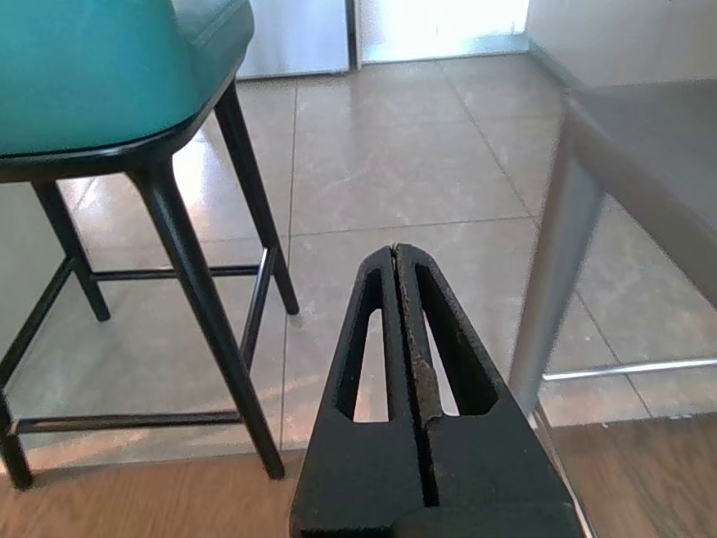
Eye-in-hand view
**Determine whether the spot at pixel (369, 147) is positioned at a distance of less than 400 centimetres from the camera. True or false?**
true

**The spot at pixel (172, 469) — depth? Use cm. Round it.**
84

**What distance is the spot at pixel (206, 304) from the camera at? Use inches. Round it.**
25

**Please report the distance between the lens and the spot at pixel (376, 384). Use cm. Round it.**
98

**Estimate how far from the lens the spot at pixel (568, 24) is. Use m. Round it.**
1.85

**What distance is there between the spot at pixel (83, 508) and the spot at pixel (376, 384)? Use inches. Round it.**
20

